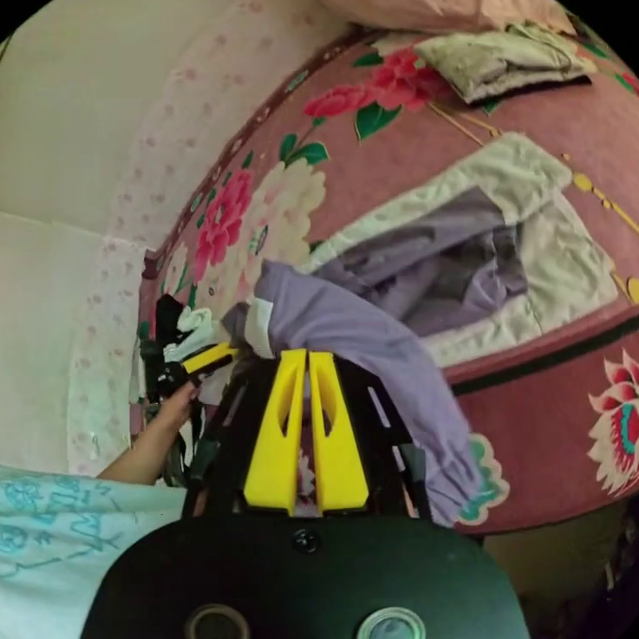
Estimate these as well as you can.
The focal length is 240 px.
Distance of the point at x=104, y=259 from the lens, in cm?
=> Around 151.5 cm.
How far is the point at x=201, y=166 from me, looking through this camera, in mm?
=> Around 1395 mm.
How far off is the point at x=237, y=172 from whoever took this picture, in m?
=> Around 1.023 m.
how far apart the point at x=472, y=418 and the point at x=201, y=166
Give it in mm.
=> Around 1916 mm.
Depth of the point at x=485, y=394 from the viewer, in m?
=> Around 0.246 m.
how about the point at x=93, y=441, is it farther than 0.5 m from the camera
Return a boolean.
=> True
